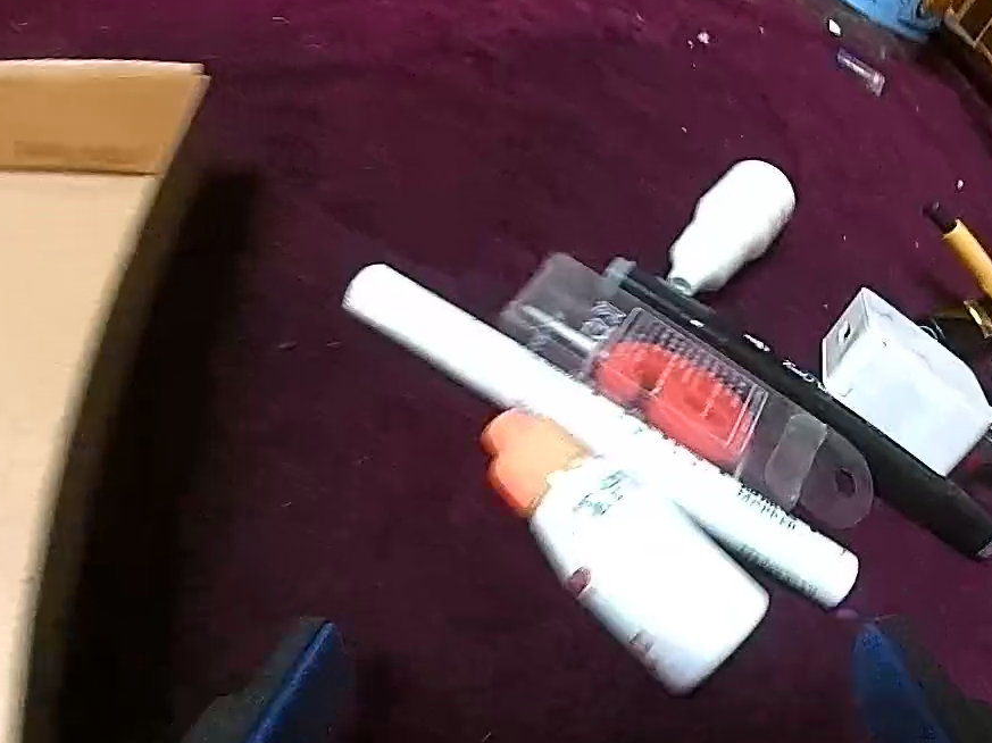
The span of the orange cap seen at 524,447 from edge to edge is 1.9 cm.
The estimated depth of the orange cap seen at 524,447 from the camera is 15.0 cm.
